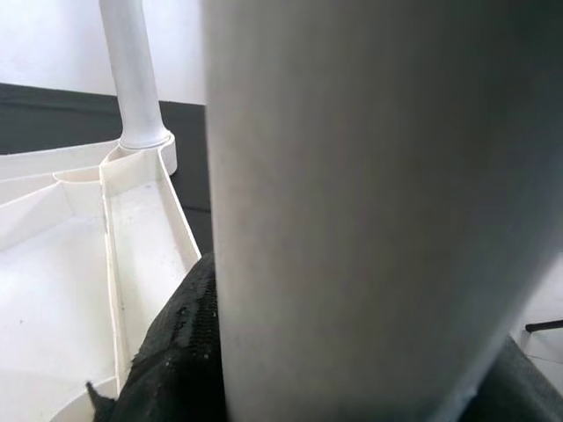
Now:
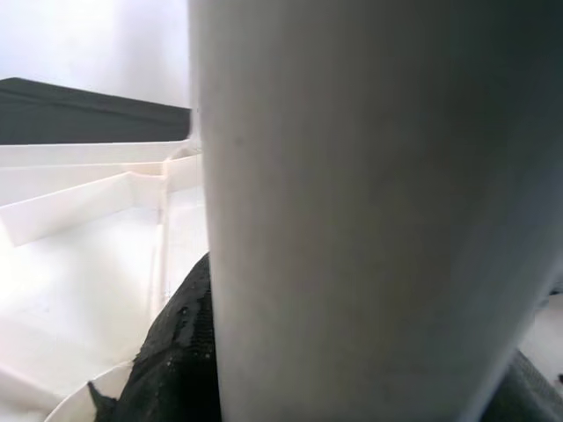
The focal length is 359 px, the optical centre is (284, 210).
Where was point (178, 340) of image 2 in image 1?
on the gripper
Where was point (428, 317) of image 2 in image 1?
out of view
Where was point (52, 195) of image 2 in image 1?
out of view
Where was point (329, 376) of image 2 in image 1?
out of view
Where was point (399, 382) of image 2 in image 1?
out of view
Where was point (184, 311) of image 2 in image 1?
on the gripper
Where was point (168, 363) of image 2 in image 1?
on the gripper
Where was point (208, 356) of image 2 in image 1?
on the gripper
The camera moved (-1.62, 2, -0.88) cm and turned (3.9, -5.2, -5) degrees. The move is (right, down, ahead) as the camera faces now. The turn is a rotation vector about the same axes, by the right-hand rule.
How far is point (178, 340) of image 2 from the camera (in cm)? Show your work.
Same point in image 1: it moves with the camera, so can't triangulate
Depth ≈ 6.3 cm
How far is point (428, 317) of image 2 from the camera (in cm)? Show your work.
Same point in image 1: out of view, so can't triangulate
Depth ≈ 5.7 cm
